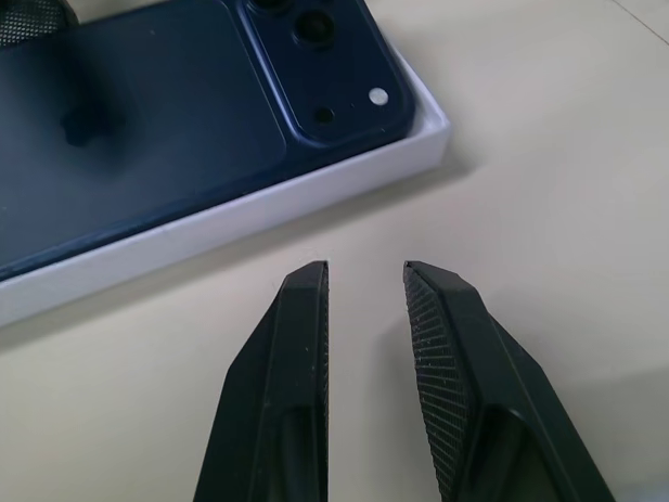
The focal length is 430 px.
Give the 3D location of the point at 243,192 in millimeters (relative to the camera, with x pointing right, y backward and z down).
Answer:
(-28, -133, -18)

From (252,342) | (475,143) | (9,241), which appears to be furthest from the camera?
(475,143)

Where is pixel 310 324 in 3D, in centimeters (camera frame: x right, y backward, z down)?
(-0.4, -6.9, 1.2)

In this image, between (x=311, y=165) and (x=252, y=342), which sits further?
(x=311, y=165)

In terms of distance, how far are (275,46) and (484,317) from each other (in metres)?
0.120

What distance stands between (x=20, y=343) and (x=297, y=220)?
0.099 m

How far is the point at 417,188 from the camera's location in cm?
15.6

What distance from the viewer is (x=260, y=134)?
13.8cm

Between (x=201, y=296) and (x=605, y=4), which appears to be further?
(x=605, y=4)

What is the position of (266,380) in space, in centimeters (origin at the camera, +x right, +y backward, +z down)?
(-1.0, -6.2, 1.9)

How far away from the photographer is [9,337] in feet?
0.447

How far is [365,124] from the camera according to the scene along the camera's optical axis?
0.465ft

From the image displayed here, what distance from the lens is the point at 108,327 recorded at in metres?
0.137

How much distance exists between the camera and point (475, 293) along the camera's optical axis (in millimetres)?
75

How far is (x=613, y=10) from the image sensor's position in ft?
0.653

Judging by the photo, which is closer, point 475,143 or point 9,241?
point 9,241

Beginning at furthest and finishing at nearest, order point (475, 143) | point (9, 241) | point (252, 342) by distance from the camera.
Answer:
point (475, 143)
point (9, 241)
point (252, 342)

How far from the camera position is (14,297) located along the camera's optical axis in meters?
0.127

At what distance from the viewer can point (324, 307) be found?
0.245 feet

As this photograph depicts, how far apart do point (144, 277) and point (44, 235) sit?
32mm

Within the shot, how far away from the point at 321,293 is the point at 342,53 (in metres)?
0.105

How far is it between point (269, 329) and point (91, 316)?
98 millimetres
